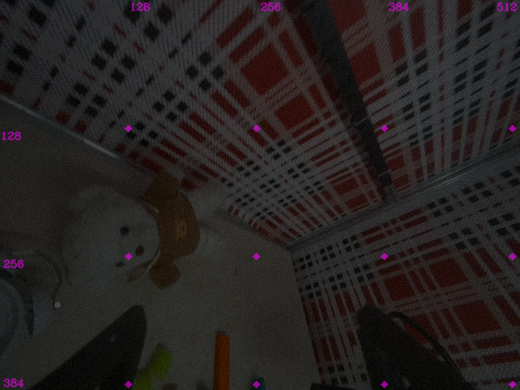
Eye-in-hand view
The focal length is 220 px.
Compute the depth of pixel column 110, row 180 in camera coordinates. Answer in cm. 41.0 cm
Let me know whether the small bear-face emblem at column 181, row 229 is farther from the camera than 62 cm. no
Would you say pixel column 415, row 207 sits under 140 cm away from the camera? yes
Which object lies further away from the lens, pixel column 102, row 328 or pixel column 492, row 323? pixel column 492, row 323
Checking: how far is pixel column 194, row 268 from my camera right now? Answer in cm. 48.8 cm
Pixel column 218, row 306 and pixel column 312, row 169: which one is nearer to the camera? pixel column 218, row 306
